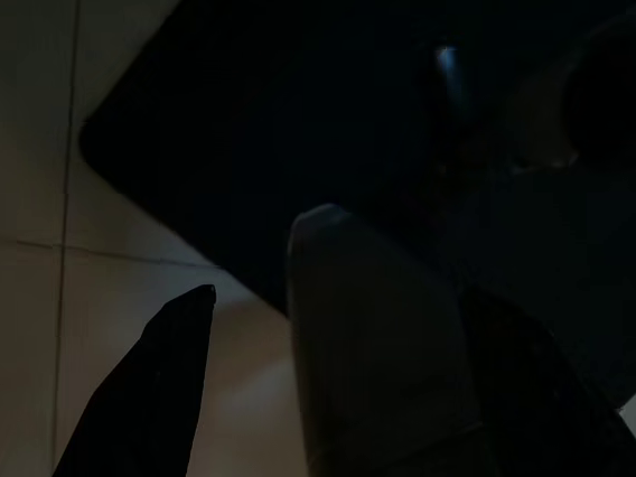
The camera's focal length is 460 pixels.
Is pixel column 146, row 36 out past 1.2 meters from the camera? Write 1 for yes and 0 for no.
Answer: 0
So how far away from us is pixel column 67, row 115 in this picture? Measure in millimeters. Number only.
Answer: 547
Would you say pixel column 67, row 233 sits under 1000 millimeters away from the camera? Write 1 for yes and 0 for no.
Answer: 1
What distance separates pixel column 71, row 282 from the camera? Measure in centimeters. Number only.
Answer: 57.8
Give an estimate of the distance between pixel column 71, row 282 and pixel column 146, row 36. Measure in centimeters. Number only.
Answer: 32.1
